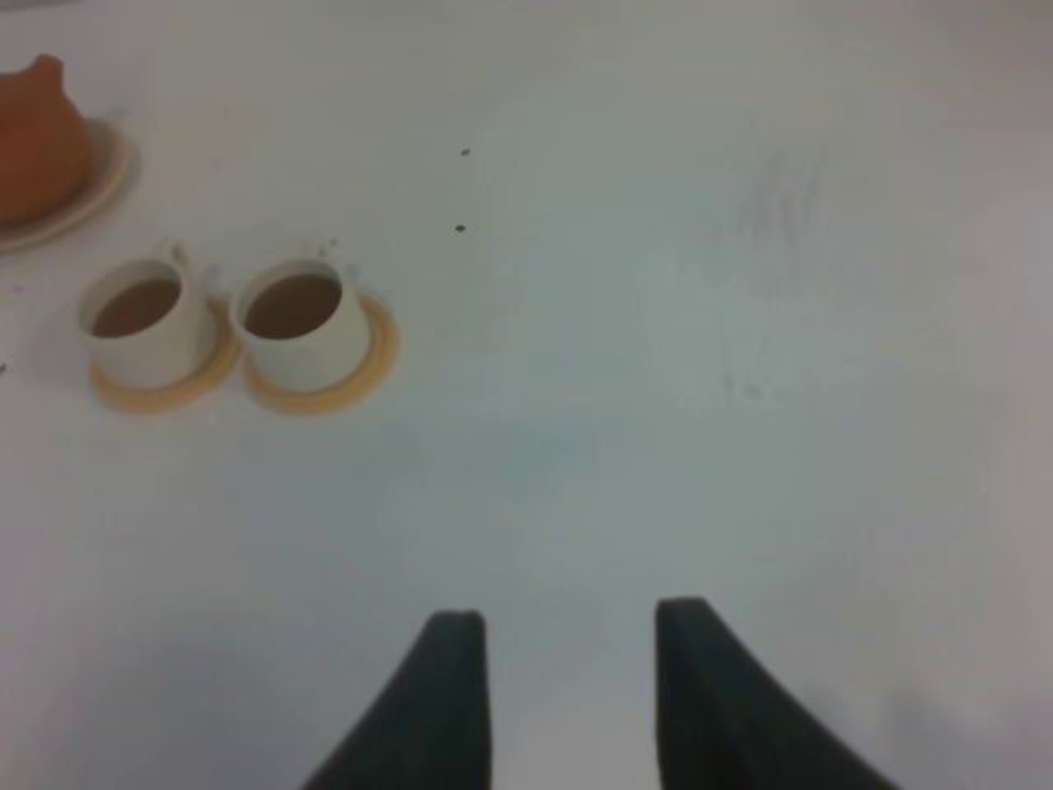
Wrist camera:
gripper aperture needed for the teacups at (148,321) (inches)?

About 2.2 inches

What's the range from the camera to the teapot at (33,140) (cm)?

About 52.5 centimeters

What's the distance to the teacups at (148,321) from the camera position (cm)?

About 45.6 centimeters

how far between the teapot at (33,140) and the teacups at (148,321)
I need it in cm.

About 14.9 centimeters

